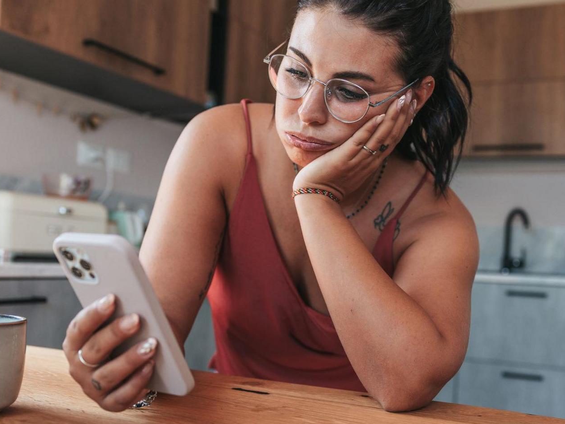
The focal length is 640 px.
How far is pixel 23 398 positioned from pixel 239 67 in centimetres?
292

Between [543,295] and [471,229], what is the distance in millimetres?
2233

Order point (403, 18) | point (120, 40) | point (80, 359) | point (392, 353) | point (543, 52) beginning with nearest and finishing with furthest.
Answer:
point (80, 359) < point (392, 353) < point (403, 18) < point (120, 40) < point (543, 52)

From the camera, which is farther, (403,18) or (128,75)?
(128,75)

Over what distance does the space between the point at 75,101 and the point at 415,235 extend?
2.18 m

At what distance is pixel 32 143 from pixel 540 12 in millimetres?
2804

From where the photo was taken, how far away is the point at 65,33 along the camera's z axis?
227 cm

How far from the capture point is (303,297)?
120cm

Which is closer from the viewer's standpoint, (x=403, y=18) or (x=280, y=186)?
(x=403, y=18)

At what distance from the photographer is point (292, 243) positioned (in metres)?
1.21

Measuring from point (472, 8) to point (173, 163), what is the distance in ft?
11.7

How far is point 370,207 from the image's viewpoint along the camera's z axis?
1.20m

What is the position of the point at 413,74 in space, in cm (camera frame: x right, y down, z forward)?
(22, -23, 104)

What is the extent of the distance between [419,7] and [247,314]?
62cm

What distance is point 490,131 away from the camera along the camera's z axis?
3683mm

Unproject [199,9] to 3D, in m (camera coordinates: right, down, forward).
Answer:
(-0.39, -0.97, 3.05)

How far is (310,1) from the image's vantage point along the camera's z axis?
1.02 metres

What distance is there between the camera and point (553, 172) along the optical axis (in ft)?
12.5

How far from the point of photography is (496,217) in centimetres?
397

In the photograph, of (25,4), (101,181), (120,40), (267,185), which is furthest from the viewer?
(101,181)

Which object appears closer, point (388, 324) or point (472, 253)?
point (388, 324)

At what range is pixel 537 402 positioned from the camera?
3.02 meters

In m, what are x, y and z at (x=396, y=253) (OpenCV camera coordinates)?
(0.20, 0.07, 1.13)
